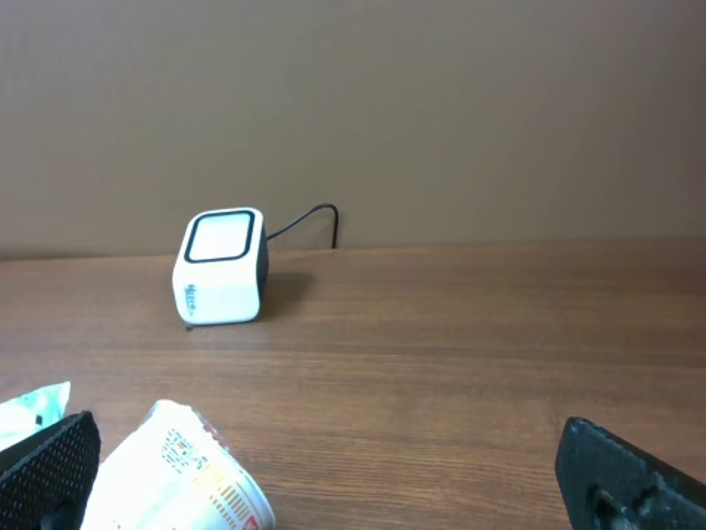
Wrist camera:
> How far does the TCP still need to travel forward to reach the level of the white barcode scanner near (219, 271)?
36.5 cm
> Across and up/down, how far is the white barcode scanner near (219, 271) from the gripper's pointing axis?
Left by 11.2 cm; down by 13.8 cm
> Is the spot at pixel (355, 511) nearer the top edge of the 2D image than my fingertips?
No
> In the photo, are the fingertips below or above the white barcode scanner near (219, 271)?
Below
